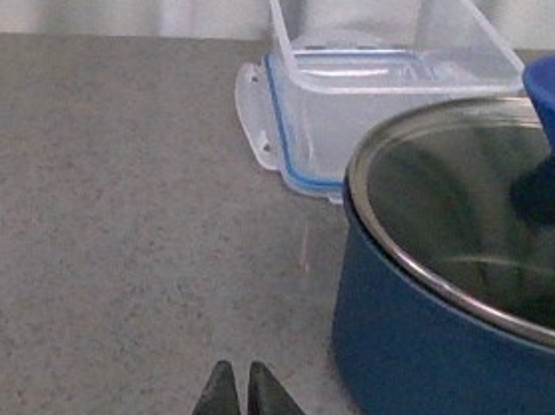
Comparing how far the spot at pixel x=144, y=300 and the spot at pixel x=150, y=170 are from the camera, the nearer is the spot at pixel x=144, y=300.
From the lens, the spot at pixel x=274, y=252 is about 42.7 cm away.
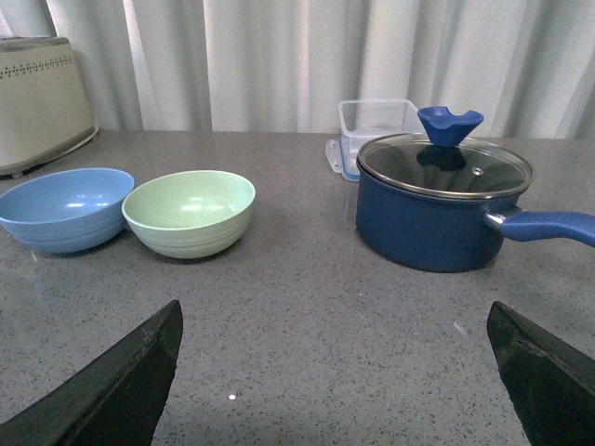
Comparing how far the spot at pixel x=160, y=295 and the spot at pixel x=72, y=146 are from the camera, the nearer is the spot at pixel x=160, y=295.
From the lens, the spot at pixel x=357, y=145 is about 51.7 cm away.
